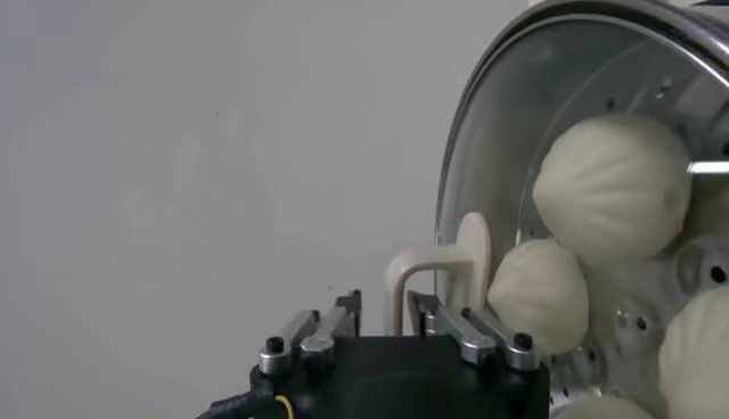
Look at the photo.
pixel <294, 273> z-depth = 494 millimeters
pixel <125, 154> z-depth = 469 millimeters
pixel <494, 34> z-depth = 473 millimeters
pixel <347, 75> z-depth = 467 millimeters
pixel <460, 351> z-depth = 161 millimeters
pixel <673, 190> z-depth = 161 millimeters
